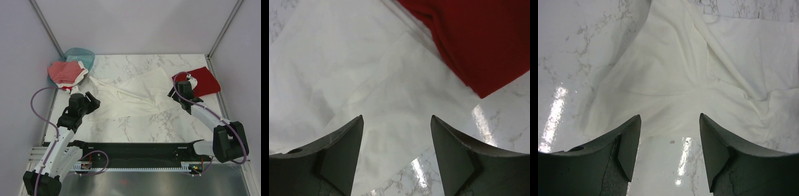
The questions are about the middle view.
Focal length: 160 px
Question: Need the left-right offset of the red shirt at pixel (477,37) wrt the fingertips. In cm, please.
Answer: 8.8 right

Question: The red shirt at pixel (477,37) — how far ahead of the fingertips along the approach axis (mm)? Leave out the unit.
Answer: 82

